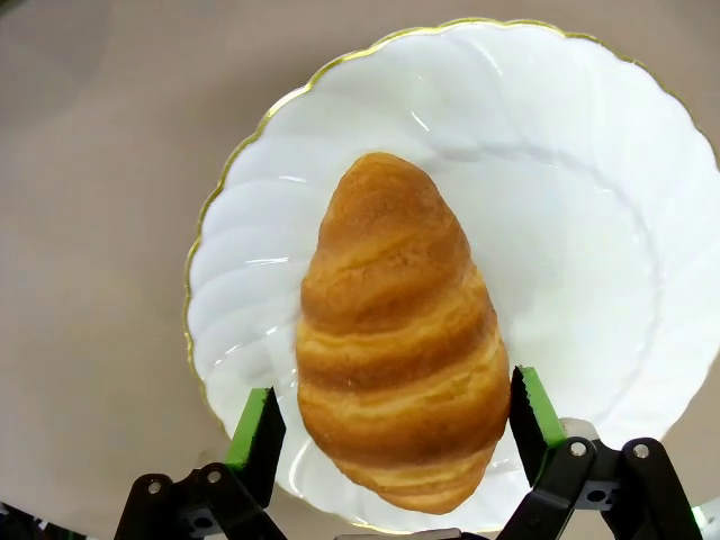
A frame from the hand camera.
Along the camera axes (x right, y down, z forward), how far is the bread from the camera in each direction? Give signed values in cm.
(1.0, 1.6, 10.6)
